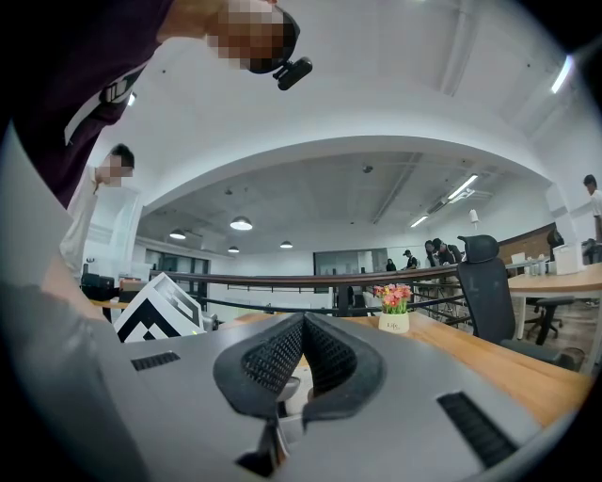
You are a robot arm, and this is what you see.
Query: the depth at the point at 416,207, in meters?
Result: 4.81 m
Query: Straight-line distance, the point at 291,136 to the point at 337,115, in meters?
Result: 0.61 m
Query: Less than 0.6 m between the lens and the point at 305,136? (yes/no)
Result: no
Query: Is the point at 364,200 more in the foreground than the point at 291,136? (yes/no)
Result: no
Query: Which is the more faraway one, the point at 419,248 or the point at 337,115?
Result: the point at 419,248
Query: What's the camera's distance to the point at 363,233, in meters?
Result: 6.51 m
